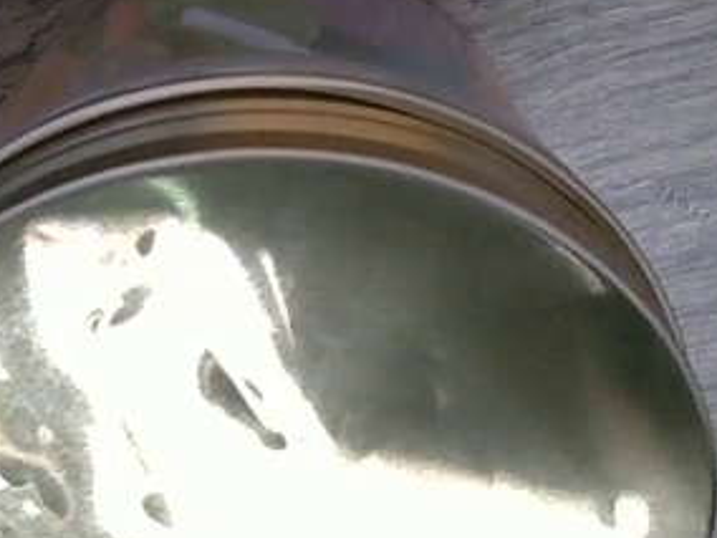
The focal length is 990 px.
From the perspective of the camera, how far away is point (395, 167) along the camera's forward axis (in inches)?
2.89

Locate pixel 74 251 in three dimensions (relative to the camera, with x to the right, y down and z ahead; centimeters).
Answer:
(-2.2, -0.1, 7.5)

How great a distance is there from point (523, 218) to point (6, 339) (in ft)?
0.137

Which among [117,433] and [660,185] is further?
[660,185]

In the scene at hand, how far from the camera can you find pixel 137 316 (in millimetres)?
77

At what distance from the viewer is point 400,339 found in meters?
0.079

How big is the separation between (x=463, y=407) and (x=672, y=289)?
9.0 cm

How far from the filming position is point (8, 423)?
81mm

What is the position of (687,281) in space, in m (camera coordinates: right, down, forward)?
(0.052, 0.002, 0.162)

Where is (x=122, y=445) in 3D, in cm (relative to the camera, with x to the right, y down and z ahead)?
(-2.0, 1.5, 8.2)

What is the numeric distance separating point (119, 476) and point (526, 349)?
3.6cm

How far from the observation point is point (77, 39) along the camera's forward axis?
4.82 inches

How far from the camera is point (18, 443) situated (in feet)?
0.269

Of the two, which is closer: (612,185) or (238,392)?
(238,392)

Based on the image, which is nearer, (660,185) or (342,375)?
(342,375)

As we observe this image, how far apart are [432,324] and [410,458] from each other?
0.013 metres

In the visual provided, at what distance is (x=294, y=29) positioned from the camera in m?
0.102

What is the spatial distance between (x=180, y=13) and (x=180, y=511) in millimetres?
55

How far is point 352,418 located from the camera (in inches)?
3.23

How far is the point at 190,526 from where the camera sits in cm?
8.6
